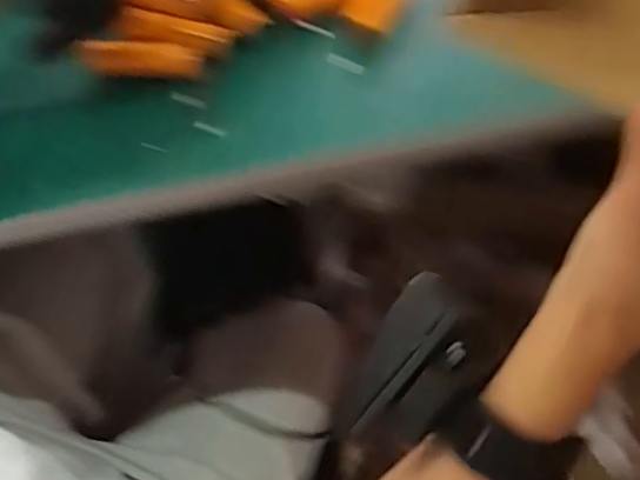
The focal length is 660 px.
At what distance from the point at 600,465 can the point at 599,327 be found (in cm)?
64.3

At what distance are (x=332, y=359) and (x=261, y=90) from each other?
1.133ft

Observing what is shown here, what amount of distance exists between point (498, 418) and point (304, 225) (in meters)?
0.85

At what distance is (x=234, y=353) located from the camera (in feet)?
2.40

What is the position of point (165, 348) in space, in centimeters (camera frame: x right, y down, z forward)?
(-18.8, 13.2, 80.6)

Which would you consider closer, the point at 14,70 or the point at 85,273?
the point at 14,70

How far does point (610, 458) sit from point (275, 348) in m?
0.41

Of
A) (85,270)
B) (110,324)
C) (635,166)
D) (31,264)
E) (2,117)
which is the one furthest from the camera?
(110,324)

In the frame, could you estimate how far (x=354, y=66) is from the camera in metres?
0.46

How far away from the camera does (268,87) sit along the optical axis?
487 millimetres

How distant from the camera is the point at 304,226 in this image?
3.589 feet

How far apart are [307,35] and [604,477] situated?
62.8 cm

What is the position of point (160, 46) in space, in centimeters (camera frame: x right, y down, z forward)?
(-10.7, -13.0, 44.5)

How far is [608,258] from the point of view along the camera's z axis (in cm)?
21.8

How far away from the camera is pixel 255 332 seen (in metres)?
0.75

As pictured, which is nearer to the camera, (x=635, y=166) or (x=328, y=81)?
(x=635, y=166)

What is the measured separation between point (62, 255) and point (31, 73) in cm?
18.1

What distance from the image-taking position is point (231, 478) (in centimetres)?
54.7

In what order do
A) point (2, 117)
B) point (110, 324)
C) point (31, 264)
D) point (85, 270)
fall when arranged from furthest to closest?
point (110, 324)
point (85, 270)
point (31, 264)
point (2, 117)

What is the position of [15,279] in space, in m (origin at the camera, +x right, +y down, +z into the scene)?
(-0.231, 0.030, 0.504)

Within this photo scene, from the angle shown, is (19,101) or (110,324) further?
(110,324)

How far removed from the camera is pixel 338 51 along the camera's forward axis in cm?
45.7

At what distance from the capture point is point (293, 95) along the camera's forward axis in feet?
1.60
